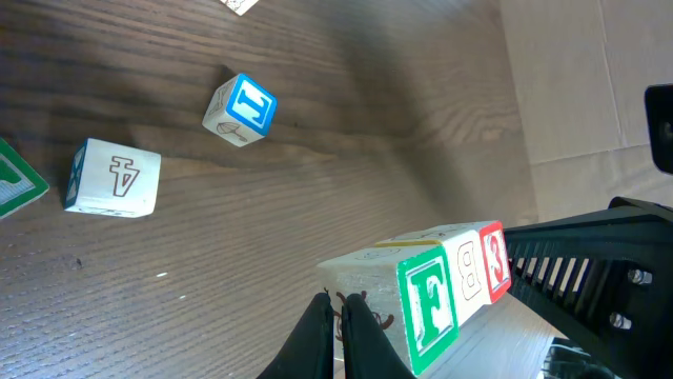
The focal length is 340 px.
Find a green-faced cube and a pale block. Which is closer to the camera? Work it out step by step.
Green-faced cube: at (24, 185), depth ≈ 12.7 cm
Pale block: at (242, 108), depth ≈ 20.3 cm
Depths: 12.7 < 20.3
Closer: green-faced cube
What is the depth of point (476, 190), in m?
0.530
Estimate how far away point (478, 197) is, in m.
0.534
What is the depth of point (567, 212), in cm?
74.8
